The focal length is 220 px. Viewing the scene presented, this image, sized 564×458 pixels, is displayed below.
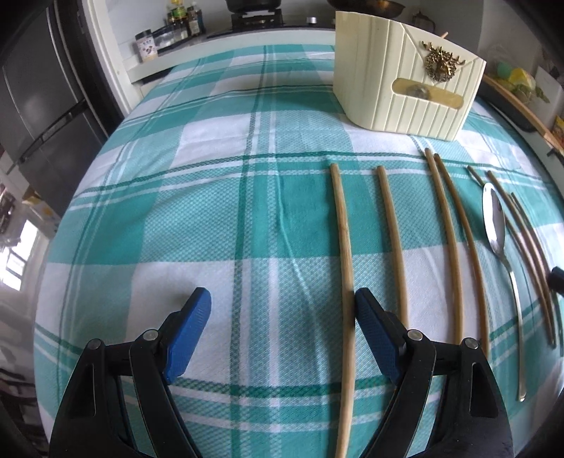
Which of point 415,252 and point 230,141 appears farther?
point 230,141

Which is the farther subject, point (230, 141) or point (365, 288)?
point (230, 141)

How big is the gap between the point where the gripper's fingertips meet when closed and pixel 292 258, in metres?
0.02

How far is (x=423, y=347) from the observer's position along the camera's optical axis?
0.06m

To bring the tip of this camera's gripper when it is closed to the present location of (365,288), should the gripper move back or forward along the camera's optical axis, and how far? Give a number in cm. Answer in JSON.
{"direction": "back", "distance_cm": 2.3}

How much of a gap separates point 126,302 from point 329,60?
524mm

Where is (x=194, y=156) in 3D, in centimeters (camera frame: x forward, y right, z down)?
(19.3, -8.4, -7.5)

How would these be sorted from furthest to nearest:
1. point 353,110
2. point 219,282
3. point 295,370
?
point 353,110 → point 219,282 → point 295,370

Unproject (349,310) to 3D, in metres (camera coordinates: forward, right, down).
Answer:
(0.112, 0.039, 0.043)

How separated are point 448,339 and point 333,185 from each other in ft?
0.46

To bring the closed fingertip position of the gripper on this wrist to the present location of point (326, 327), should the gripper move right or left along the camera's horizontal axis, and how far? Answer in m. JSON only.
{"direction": "right", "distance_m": 0.026}

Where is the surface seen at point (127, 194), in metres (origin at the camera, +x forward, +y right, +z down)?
(0.177, -0.152, -0.039)

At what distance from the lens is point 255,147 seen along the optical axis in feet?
0.63

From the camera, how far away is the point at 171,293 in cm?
12.5

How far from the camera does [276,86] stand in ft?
0.89

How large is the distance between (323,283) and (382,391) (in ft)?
0.25

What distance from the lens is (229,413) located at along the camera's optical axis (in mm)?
87

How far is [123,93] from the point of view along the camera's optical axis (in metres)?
0.42

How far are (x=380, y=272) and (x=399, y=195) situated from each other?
0.07 meters

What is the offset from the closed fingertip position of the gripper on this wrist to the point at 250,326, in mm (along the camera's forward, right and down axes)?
(-17, -17, 17)

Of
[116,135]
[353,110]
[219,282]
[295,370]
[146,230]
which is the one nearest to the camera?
[295,370]

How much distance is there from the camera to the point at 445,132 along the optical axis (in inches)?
7.26

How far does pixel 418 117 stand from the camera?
0.574 ft

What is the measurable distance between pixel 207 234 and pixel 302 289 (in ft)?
0.25

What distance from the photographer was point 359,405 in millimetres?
85

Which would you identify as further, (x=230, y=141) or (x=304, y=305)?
(x=230, y=141)

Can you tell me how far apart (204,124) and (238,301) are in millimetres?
207
